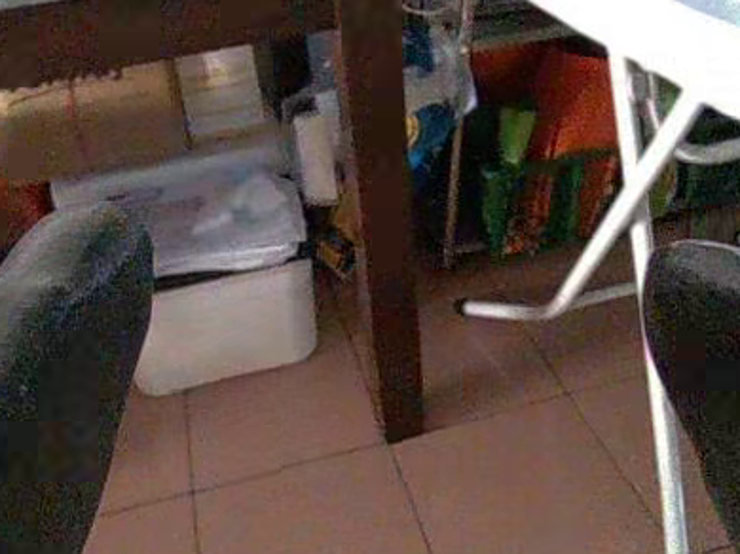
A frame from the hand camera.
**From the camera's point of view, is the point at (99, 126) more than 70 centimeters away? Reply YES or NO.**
YES

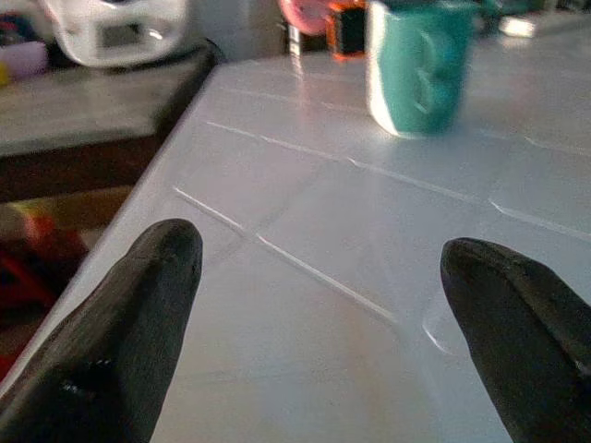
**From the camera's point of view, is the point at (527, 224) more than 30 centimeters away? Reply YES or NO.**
NO

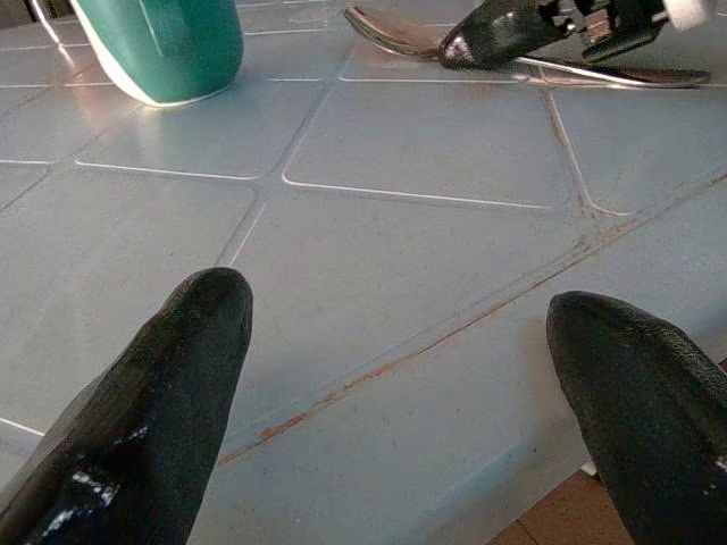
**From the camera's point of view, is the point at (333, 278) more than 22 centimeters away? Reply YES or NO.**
NO

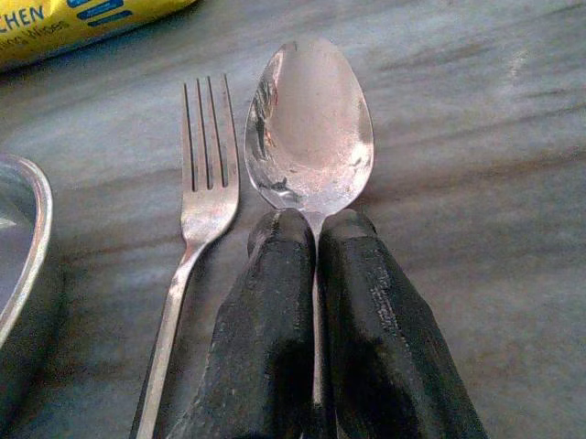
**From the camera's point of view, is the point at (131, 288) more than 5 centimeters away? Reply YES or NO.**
YES

